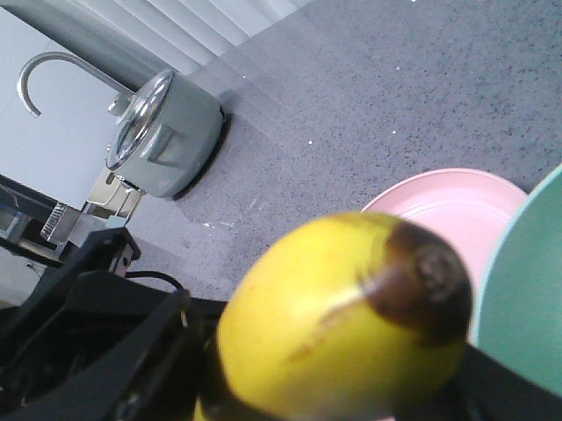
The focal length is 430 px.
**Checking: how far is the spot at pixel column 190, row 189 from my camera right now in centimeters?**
87.1

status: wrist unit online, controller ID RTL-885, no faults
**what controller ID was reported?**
The controller ID is RTL-885.

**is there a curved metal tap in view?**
yes, at the upper left

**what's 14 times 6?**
14 times 6 is 84.

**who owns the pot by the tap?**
can't tell from the photo

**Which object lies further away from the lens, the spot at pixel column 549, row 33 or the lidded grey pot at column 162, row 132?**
lidded grey pot at column 162, row 132

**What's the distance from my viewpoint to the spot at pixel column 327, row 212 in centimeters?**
49.1

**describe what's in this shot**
A blurry yellow object with dark patches is close to the camera by a black gripper, with a pink plate, a pale green dish and a metal pot on a speckled grey counter behind it.

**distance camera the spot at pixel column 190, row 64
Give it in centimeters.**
127.9

